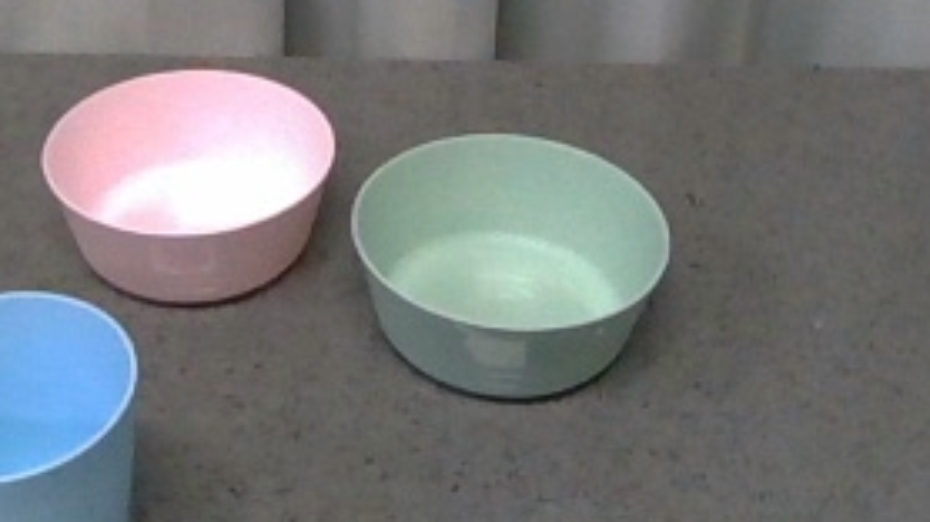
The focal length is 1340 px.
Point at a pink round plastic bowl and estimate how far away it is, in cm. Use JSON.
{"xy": [185, 175], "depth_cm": 60.2}
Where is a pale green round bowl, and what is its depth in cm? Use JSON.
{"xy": [513, 252], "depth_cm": 55.4}
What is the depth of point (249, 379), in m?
0.499
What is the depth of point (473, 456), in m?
0.465
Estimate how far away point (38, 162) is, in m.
0.622
